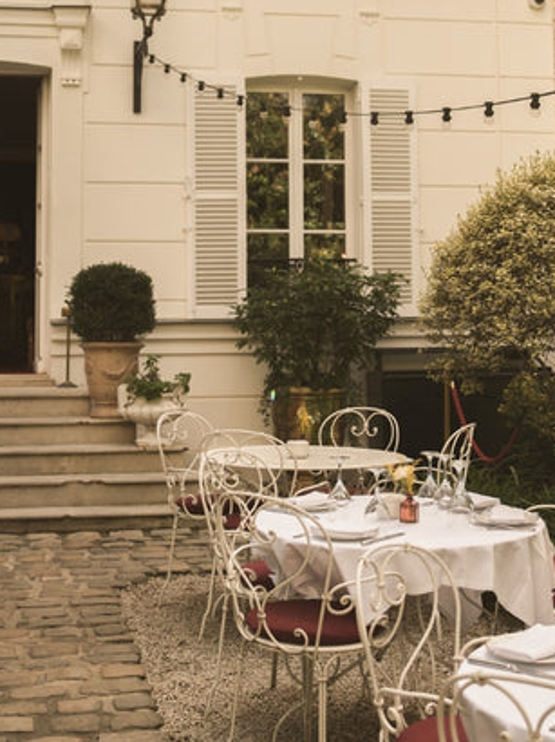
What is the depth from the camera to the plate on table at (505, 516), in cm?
442.8
